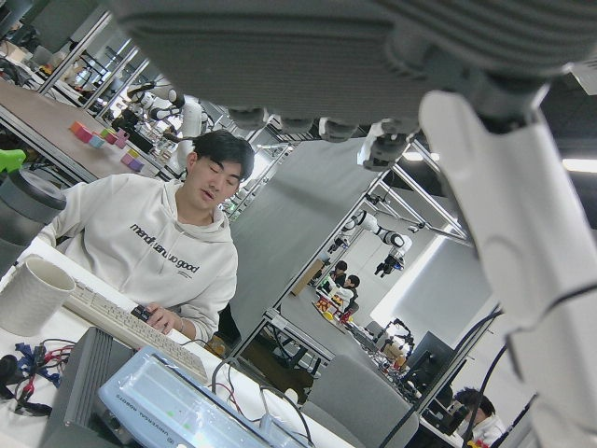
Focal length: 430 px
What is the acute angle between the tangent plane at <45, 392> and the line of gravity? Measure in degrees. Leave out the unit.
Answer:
90
